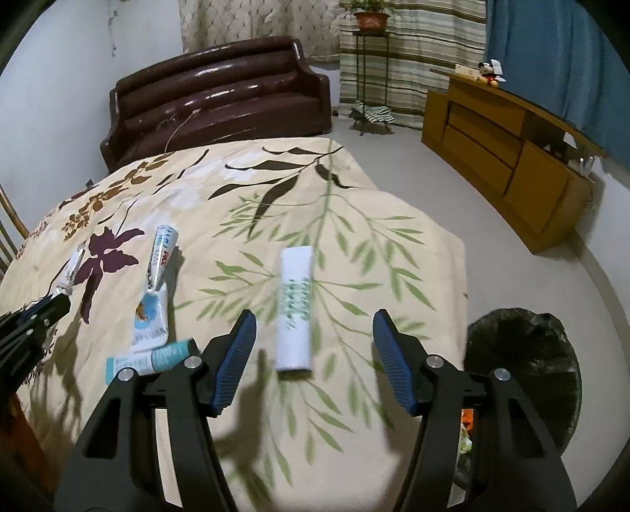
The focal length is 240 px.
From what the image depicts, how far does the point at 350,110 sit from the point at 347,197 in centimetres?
236.3

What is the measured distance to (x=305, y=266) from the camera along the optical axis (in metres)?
0.17

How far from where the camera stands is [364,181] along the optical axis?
35.0cm

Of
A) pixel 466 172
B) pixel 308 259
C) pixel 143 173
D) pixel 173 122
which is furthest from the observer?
pixel 173 122

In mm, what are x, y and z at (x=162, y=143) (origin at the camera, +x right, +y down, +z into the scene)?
(-1098, -798, 1368)

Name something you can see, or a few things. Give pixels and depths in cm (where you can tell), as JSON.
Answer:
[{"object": "bin", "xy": [528, 378]}, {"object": "white sachet", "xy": [295, 310], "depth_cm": 14.0}]

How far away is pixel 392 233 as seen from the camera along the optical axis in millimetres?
190

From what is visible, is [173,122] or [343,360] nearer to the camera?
[343,360]

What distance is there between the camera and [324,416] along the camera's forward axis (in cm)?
10.5

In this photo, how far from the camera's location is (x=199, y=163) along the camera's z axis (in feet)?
1.17

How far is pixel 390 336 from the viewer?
93 mm

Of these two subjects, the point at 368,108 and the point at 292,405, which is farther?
the point at 368,108

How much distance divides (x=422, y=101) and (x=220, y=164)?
2.25 metres

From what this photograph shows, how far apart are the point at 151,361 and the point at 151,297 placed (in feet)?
0.14

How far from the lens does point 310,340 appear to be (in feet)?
0.42

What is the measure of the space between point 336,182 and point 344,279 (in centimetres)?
15.8

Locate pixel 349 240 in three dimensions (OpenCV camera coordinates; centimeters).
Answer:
(2.7, -1.1, 19.0)

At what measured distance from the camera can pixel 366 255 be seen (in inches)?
6.98
